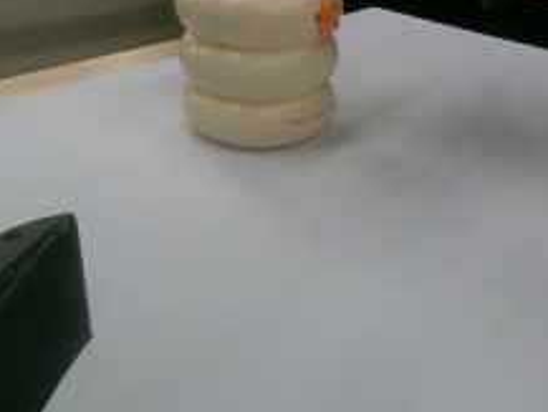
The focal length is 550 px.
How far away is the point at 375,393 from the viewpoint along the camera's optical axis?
0.642 feet

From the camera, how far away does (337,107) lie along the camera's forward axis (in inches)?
16.21

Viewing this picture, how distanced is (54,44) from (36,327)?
1.662 meters

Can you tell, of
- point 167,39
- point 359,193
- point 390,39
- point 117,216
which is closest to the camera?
point 117,216

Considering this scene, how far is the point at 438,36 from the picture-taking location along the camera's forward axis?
0.575 meters

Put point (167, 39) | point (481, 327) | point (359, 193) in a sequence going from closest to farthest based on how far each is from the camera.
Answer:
point (481, 327) < point (359, 193) < point (167, 39)

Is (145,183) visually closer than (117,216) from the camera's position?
No

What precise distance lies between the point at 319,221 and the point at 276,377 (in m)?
0.104

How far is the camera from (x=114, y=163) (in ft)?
1.093

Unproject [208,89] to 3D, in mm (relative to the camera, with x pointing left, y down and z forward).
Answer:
(40, -72, 338)

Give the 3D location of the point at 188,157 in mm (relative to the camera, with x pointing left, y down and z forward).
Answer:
(53, -30, 341)

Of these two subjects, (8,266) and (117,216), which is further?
(117,216)

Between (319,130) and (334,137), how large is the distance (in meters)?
0.014

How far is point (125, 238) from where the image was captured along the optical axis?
0.883ft

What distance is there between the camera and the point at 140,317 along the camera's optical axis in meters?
0.226

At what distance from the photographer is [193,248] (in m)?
0.264

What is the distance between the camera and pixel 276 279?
9.73 inches

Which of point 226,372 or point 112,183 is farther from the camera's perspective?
point 112,183

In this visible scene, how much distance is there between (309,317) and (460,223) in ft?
0.354

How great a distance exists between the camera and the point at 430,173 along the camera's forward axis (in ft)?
1.085

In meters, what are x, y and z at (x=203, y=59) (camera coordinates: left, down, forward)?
(0.042, -0.087, 0.326)

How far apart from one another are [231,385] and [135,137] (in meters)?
0.211

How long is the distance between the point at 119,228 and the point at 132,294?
51 millimetres
